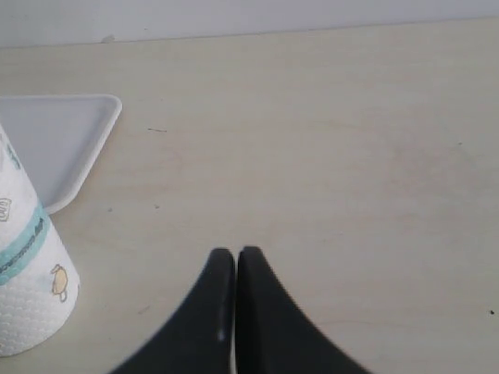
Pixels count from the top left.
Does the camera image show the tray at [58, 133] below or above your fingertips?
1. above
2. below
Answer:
1
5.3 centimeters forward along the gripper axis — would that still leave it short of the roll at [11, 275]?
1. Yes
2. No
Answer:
1
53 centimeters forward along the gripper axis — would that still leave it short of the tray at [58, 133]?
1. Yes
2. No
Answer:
2
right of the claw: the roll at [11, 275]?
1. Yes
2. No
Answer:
2
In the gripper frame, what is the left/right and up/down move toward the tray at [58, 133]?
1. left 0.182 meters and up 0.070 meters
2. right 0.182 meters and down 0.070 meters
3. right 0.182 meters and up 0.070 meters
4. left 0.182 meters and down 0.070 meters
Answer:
4
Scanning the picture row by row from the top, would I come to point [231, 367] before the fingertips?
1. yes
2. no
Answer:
2
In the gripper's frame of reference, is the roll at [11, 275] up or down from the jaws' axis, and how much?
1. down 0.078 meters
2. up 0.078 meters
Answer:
1
